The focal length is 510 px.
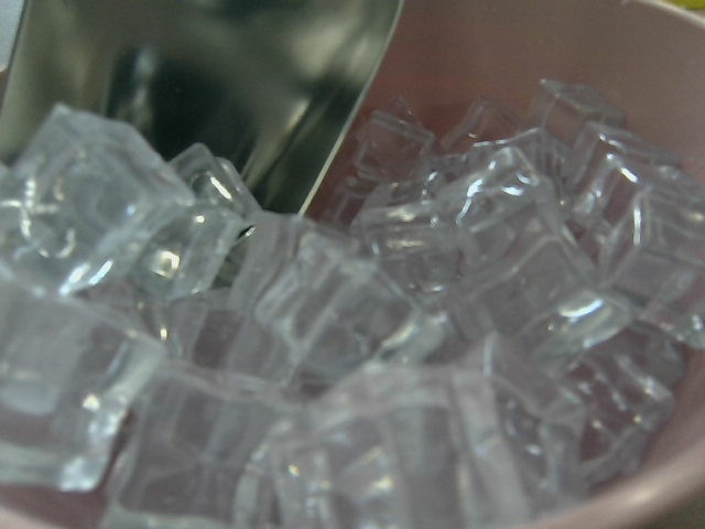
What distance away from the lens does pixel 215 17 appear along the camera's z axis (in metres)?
0.146

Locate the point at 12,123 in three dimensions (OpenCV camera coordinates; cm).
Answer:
(-9.2, -3.9, 13.8)

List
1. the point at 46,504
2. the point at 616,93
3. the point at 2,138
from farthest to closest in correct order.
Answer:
1. the point at 616,93
2. the point at 2,138
3. the point at 46,504

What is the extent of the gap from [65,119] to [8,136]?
0.059 feet

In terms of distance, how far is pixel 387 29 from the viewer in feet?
0.473

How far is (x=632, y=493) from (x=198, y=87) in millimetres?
148

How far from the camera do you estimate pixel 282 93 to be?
152 mm

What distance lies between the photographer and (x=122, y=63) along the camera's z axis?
148 millimetres

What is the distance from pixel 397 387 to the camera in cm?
10.6

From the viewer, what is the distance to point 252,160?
154mm

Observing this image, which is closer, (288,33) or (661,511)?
(661,511)

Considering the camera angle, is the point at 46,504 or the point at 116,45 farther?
the point at 116,45

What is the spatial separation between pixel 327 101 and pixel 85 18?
7.2 centimetres

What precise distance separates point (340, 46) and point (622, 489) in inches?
5.15

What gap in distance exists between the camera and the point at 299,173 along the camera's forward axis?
155 mm

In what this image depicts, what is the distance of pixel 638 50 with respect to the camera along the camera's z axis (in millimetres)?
150

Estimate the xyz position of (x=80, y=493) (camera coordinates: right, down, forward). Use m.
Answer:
(-0.052, 0.043, 0.097)

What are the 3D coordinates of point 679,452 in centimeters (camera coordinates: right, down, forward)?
(6.7, 3.8, 10.5)

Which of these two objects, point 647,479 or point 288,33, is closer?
point 647,479

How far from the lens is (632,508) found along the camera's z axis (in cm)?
9.7

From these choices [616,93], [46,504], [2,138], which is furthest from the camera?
[616,93]

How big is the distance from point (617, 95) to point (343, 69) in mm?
85

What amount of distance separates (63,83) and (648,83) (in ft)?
0.557
